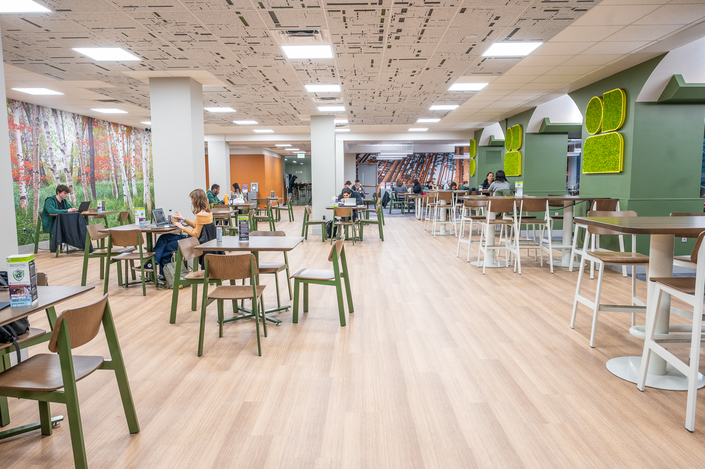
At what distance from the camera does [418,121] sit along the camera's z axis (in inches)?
483

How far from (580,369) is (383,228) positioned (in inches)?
371

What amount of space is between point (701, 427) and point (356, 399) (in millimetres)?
1820

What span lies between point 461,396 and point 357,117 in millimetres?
9685

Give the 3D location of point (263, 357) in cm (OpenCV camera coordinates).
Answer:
(-67, 93, 321)

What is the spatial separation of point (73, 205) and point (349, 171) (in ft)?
45.6

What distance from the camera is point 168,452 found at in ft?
6.71

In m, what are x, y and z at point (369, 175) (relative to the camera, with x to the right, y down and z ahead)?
(1.00, -3.52, 25.47)

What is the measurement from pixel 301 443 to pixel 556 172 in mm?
10074

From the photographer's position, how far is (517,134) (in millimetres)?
10773

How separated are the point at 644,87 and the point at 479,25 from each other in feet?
10.0

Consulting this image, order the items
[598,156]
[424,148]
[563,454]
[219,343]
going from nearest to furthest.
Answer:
[563,454] < [219,343] < [598,156] < [424,148]

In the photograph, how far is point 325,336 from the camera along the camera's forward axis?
11.9 ft

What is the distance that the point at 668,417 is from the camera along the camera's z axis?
2.31m

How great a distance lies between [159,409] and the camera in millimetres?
2449

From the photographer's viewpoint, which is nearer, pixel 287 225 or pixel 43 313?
pixel 43 313

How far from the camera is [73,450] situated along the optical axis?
1873 millimetres

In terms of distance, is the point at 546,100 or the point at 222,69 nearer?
the point at 222,69

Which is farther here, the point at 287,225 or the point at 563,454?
the point at 287,225

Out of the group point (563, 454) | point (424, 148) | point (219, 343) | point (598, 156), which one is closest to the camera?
point (563, 454)

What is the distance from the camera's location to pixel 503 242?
8469mm

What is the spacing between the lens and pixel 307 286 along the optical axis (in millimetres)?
4238

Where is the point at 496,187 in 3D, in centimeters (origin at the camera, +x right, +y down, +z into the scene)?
(294, -97, 871)
